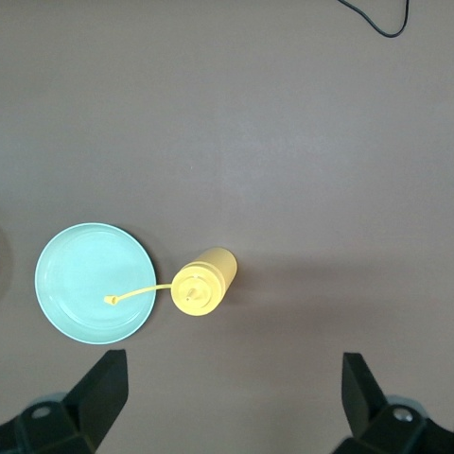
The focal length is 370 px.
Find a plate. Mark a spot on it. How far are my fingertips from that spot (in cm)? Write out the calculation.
Where the fingertips would meet: at (238, 361), depth ≈ 16.4 cm
Plate: at (93, 260), depth ≈ 59.9 cm
Forward = object depth - fingertip depth = 59.9 - 16.4 = 43.5 cm
Right of the fingertips ≈ -26.7 cm
Down from the fingertips ≈ -0.7 cm
Distance = sqrt(forward^2 + right^2 + down^2) = sqrt(43.5^2 + (-26.7)^2 + (-0.7)^2) = 51.0 cm
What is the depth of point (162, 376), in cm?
62.0
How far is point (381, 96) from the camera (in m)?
0.573
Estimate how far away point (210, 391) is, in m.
0.620
